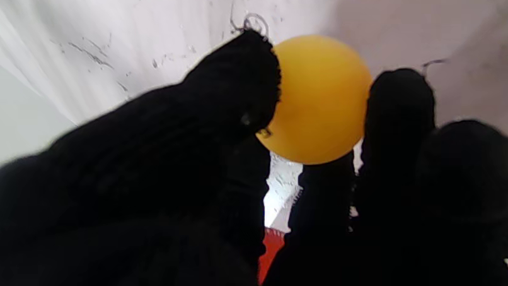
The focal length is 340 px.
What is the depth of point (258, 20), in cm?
17.0
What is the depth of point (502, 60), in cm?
11.9
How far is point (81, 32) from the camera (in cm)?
30.7
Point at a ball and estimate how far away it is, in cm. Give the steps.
Pixel: (314, 132)
Edge pixels: (305, 163), (328, 37)
Apparent size = sqrt((328 - 305)^2 + (163 - 37)^2) = 128 px
True size ≈ 4.3 cm
Depth = focal length * true size / apparent size = 340 * 4.3 / 128 = 11.4 cm
